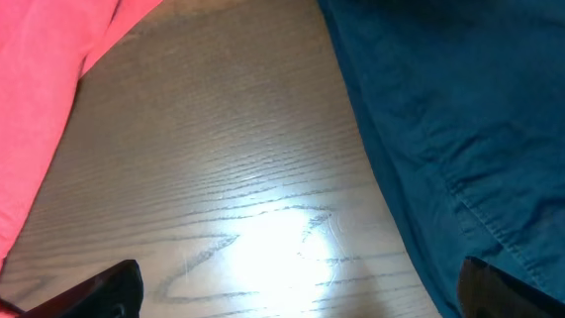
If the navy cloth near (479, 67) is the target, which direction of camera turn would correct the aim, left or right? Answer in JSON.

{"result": "right"}

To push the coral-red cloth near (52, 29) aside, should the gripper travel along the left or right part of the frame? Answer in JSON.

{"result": "left"}

